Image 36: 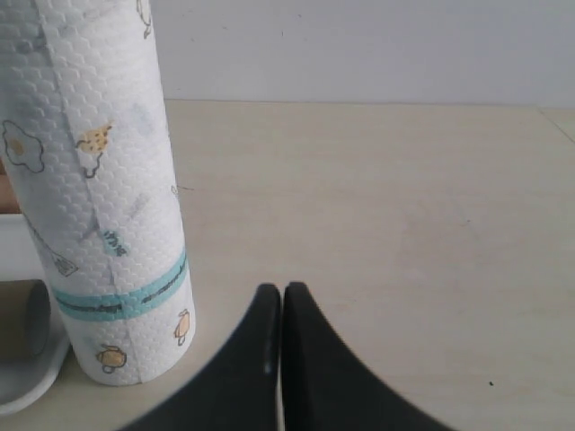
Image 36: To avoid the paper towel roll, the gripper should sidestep right.
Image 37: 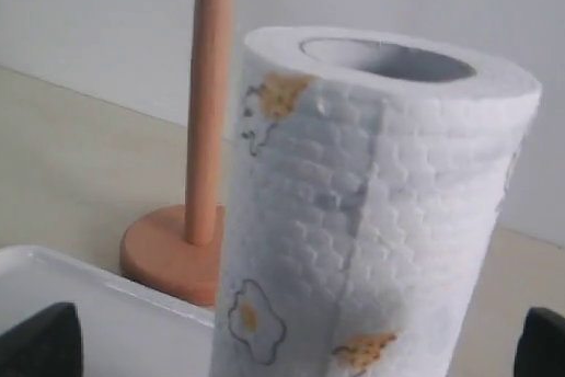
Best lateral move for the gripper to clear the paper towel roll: left.
